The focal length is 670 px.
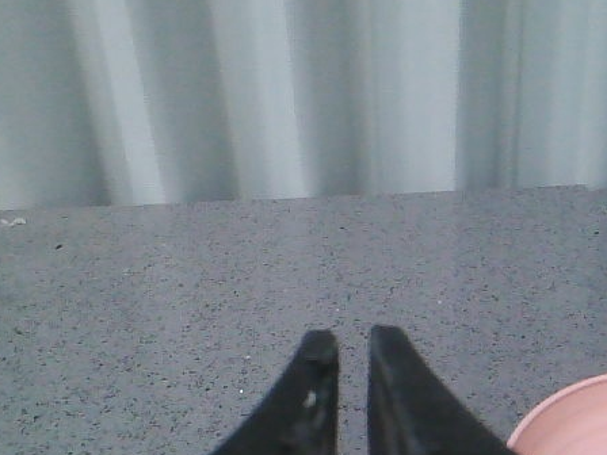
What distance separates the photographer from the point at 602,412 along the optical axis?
0.34 meters

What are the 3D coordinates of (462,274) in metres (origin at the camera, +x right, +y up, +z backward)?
(0.124, -0.037, -0.515)

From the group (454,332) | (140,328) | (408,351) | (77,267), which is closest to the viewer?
(408,351)

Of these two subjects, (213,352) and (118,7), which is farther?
(118,7)

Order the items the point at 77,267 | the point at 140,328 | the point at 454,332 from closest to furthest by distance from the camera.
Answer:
1. the point at 454,332
2. the point at 140,328
3. the point at 77,267

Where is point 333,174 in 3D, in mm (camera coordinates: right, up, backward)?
(31, 55, -684)

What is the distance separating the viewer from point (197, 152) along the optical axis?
68.9cm

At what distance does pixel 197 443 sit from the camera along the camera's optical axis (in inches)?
14.82

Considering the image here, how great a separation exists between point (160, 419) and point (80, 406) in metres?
0.05

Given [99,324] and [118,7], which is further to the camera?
[118,7]

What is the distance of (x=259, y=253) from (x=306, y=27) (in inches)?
8.44

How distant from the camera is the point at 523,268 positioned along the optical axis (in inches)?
20.26

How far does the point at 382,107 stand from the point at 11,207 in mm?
395

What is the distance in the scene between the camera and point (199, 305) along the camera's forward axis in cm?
50.9

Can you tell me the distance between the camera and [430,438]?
0.08 meters

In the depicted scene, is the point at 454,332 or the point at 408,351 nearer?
the point at 408,351

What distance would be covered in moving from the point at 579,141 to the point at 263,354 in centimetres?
38.7

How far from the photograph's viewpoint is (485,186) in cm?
67.0

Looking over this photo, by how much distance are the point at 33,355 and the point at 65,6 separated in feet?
1.12

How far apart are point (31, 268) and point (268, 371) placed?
10.54 inches

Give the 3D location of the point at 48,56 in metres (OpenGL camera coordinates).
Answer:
(-0.243, 0.164, -0.660)

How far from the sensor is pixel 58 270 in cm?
58.1

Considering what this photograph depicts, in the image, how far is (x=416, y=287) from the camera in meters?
0.50
